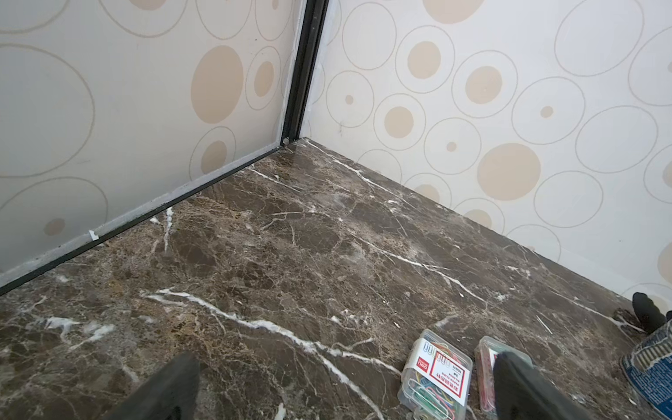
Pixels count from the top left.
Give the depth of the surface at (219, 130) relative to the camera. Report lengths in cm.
47.6 cm
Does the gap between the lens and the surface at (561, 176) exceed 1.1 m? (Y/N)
N
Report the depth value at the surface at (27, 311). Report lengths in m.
0.227 m
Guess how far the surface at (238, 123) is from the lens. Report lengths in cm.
51.3 cm
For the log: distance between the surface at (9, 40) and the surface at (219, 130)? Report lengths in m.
0.261 m
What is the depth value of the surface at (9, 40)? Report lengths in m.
0.221 m
